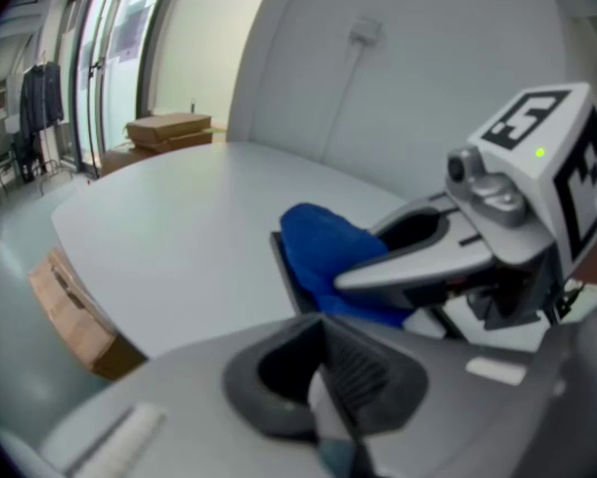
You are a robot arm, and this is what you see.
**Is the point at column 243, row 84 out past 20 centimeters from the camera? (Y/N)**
Y

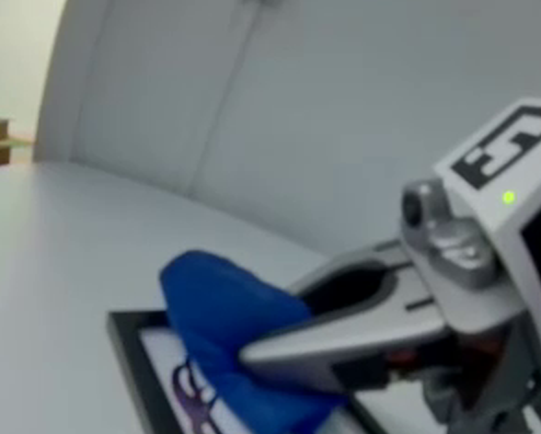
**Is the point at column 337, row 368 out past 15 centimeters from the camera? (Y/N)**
N

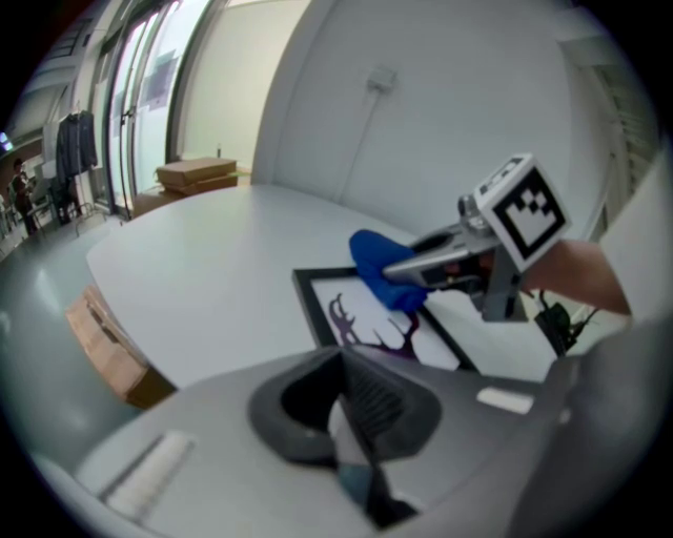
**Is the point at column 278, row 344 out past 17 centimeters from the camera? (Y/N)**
N

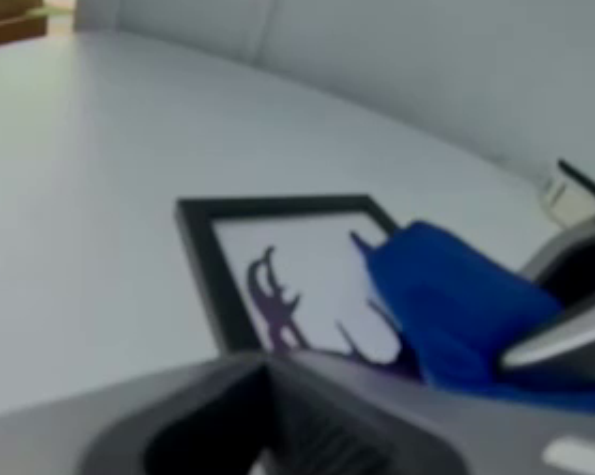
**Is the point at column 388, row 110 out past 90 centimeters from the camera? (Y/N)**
N

